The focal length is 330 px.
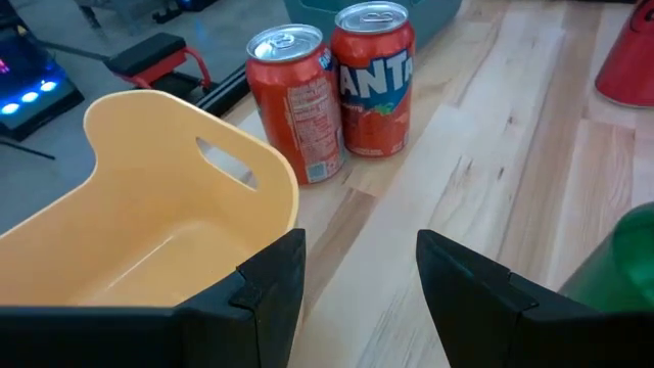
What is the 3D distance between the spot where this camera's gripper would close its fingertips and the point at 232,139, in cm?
10.7

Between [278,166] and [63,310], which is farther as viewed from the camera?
[278,166]

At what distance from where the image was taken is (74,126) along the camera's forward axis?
2264mm

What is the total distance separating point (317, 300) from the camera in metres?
0.235

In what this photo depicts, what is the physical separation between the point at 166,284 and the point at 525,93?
0.400 m

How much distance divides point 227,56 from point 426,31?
2.484 m

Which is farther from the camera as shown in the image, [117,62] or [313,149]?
[117,62]

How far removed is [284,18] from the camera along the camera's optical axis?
2.937 meters

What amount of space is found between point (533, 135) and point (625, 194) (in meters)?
0.088

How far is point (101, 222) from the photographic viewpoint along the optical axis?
240 millimetres

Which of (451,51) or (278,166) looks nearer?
(278,166)

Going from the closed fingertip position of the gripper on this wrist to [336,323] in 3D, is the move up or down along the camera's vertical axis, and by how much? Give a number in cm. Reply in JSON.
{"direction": "down", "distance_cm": 7.3}

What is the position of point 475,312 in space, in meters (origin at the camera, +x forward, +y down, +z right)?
(0.070, 0.026, 0.031)

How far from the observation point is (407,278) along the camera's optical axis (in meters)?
0.237

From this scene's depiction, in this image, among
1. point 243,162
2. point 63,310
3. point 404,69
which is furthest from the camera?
point 404,69

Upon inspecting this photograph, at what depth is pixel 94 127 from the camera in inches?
8.64

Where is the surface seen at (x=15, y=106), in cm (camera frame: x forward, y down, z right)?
(230.9, -56.5, -221.2)

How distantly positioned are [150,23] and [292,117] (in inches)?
152.62

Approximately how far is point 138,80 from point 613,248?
2.227 m

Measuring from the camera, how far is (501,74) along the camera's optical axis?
391 mm

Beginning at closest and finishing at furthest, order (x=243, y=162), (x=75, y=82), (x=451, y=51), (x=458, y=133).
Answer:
(x=243, y=162), (x=458, y=133), (x=451, y=51), (x=75, y=82)

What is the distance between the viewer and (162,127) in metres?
0.226

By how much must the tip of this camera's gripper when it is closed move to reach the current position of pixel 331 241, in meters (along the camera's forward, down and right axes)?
(0.156, 0.025, -0.009)

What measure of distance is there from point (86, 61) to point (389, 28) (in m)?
3.566

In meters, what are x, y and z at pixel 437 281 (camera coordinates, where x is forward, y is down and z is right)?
(0.088, 0.025, 0.029)

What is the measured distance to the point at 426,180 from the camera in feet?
0.971

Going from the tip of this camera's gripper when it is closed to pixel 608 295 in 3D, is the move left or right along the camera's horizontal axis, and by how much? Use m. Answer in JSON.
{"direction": "right", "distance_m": 0.097}
